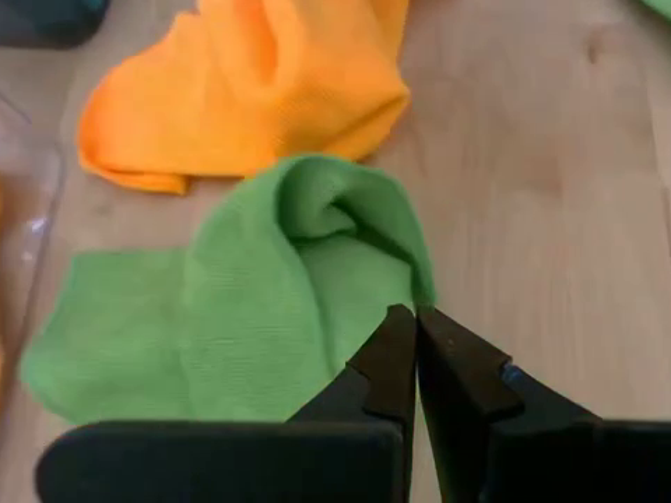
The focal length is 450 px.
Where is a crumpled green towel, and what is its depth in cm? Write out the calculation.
Position in the image: (242, 308)
Opposite edges: (42, 402), (420, 227)
Apparent size = √((420 − 42)² + (402 − 227)²) = 417 px
Real size ≈ 15.6 cm
Depth = focal length × real size ÷ apparent size = 450 × 15.6 ÷ 417 = 16.8 cm
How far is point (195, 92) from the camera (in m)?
0.230
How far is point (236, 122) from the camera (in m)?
0.215
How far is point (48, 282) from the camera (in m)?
0.236
